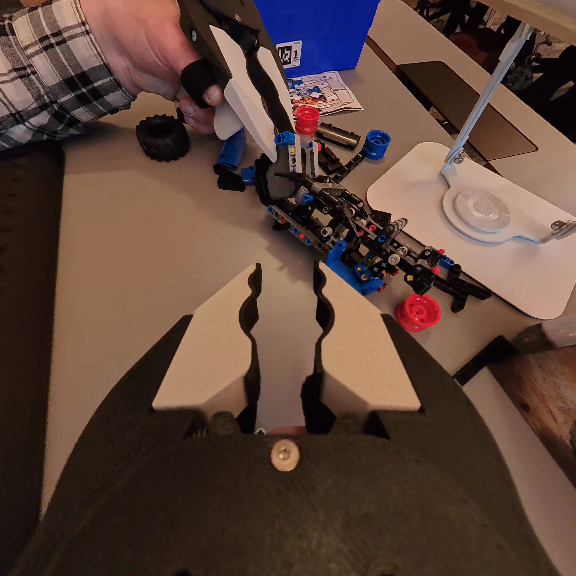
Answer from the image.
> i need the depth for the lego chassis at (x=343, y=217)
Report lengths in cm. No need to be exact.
19 cm
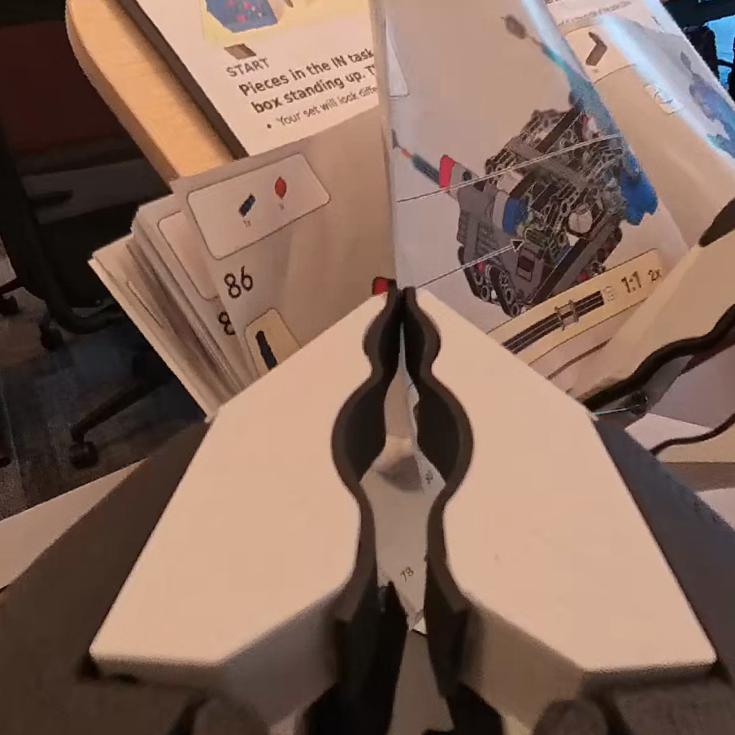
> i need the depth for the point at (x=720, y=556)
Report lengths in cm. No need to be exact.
7 cm
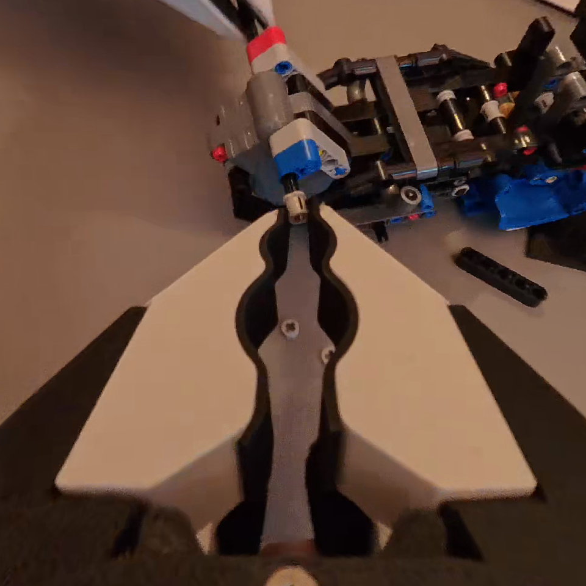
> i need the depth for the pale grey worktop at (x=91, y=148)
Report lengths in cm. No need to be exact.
25 cm
